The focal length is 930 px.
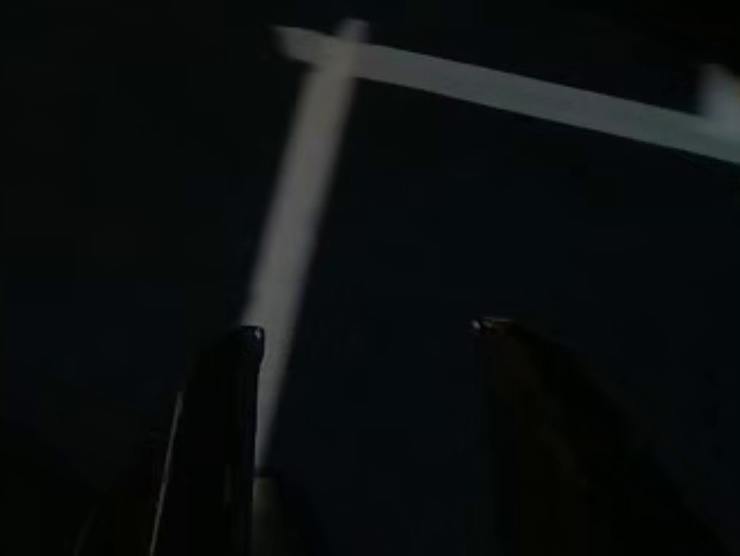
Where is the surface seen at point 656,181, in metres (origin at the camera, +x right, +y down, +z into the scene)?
(0.191, -0.066, 0.629)

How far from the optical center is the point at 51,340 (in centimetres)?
59.8

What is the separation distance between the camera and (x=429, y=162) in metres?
0.626

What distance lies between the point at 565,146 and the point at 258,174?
0.209m

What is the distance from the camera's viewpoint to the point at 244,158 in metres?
0.624

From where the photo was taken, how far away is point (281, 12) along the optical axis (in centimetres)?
64.4

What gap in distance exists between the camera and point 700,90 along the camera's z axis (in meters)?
0.643

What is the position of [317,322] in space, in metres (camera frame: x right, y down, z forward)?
(-0.035, 0.028, 0.605)

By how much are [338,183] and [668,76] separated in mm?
241

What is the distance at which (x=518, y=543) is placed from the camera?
93 millimetres

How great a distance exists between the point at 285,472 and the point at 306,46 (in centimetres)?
28.7

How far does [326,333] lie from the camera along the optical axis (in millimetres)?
604

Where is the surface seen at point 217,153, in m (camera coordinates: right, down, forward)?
(-0.105, -0.085, 0.625)

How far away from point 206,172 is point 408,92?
0.150 meters

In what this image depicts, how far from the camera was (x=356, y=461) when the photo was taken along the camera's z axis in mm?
591

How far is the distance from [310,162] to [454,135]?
100 mm

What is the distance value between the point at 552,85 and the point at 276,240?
8.60 inches

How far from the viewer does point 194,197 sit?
61.9 centimetres
